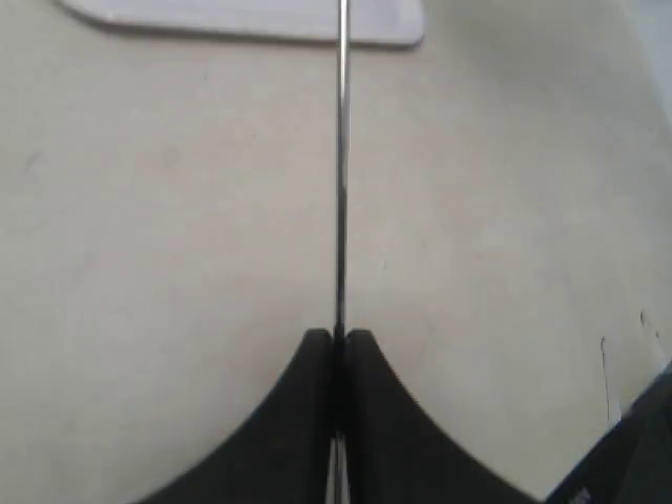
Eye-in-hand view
What's the range from the camera to the skewer at (340, 159)?

288mm

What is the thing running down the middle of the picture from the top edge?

It is a thin, shiny metal rod, something like a skewer.

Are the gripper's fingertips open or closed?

Closed

How much farther off is the spot at pixel (583, 298) than the spot at pixel (278, 159)?

175mm

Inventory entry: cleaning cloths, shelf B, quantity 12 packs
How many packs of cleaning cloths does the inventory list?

The inventory lists 12 packs of cleaning cloths.

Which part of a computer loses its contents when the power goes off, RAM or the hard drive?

RAM

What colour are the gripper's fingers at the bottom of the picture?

The gripper's fingers are black.

